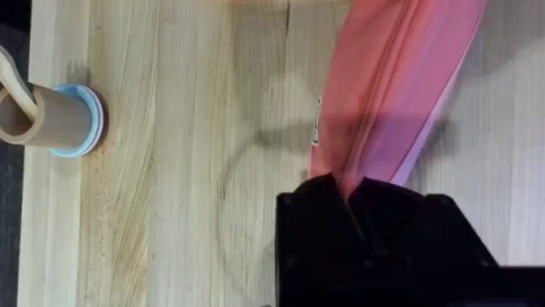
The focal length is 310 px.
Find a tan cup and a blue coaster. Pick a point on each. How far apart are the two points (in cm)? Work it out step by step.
Tan cup: pixel (60, 128), depth: about 29.6 cm
Blue coaster: pixel (78, 92), depth: about 32.9 cm
Gap across the image: about 4.1 cm
Depth gap = 32.9 - 29.6 = 3.3 cm
Straight-line distance = sqrt(gap across the image^2 + depth gap^2) = sqrt(4.1^2 + 3.3^2) = 5.3 cm
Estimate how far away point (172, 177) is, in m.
0.316
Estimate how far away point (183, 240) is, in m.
0.312
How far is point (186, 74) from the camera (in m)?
0.314
